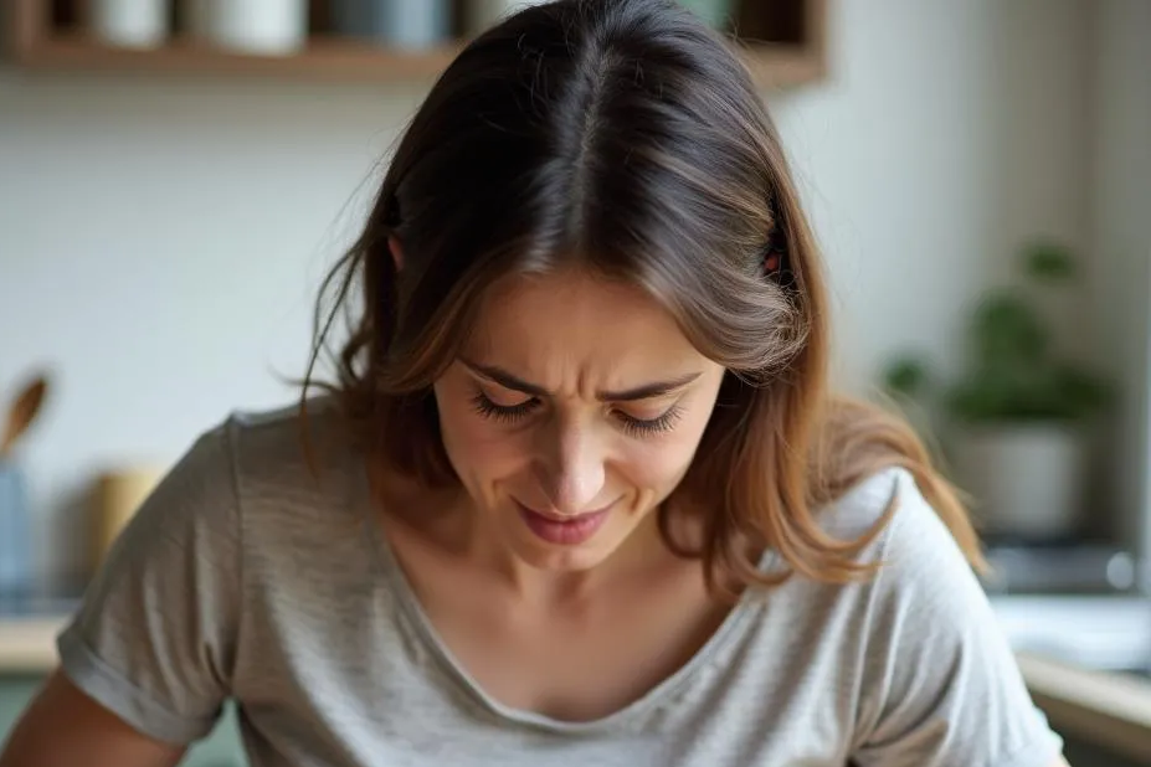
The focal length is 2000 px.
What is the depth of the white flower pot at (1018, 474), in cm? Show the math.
Endpoints: (949, 461), (1087, 461)
True span ≈ 21.6 cm
Span in pixels = 1087 - 949 = 138 px
Depth = focal length * true span / span in pixels = 2000 * 21.6 / 138 = 313.0 cm
